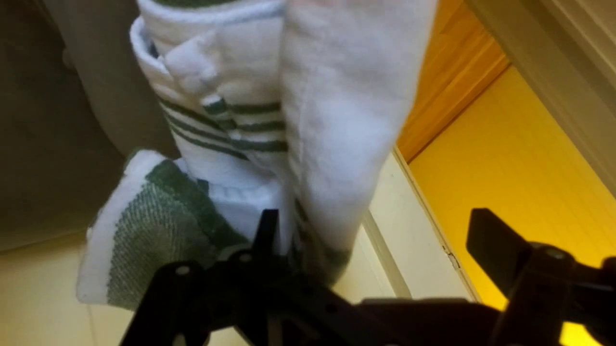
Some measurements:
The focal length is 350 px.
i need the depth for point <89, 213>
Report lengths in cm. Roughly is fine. 31cm
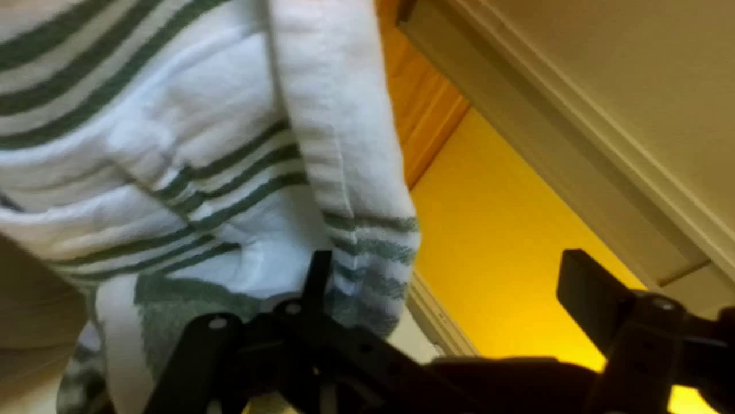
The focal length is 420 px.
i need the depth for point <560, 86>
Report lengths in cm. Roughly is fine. 126cm
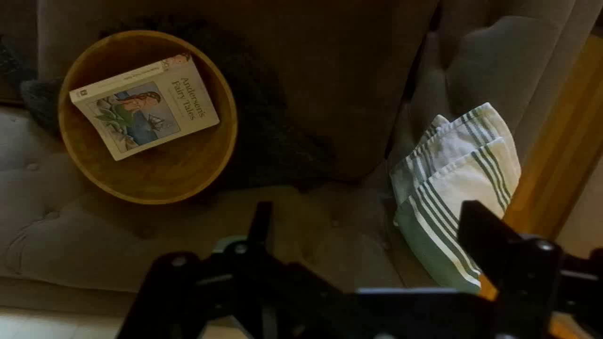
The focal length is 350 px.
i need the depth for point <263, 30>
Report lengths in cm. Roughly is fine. 71cm
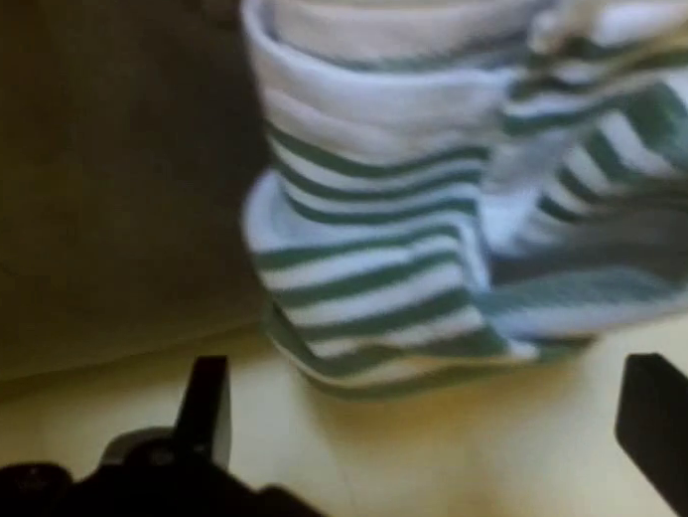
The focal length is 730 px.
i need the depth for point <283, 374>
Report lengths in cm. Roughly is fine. 44cm
